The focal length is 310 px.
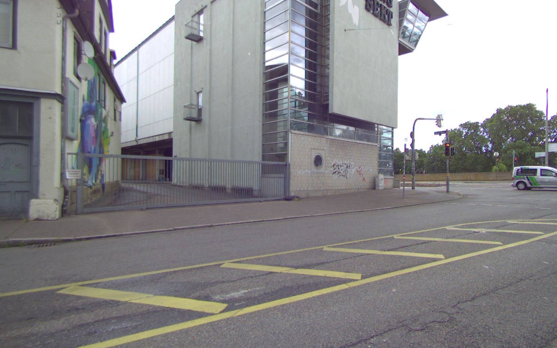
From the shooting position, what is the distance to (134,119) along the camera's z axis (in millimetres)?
32317

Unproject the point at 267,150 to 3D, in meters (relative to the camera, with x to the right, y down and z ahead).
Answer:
(-0.57, -1.21, 17.03)

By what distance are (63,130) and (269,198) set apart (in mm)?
10777

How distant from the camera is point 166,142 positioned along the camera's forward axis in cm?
2456

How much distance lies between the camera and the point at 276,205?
13.3 meters

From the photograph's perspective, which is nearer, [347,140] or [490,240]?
[490,240]

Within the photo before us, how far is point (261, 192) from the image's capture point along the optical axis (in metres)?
16.6

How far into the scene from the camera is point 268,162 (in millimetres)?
17120

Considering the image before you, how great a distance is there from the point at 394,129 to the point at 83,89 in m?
23.3

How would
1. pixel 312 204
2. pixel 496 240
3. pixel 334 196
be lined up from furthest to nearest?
pixel 334 196 > pixel 312 204 > pixel 496 240

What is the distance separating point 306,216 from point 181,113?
50.7 feet

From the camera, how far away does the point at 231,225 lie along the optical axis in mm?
8654

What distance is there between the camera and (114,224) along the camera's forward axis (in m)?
8.50

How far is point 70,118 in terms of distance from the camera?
17517 mm

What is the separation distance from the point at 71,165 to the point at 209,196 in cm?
836

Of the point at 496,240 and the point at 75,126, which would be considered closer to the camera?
the point at 496,240

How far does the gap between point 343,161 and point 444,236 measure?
1549 centimetres

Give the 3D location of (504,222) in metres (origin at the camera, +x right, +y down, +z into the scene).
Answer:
(6.49, 1.33, 8.82)

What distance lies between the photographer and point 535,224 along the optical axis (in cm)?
851

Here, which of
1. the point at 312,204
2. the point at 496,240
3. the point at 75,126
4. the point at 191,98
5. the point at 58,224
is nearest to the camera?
the point at 496,240

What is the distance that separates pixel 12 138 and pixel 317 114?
14.8m

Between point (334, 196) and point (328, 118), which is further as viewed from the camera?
point (328, 118)

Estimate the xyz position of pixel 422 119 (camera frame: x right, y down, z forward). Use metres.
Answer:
(14.15, -5.16, 30.31)
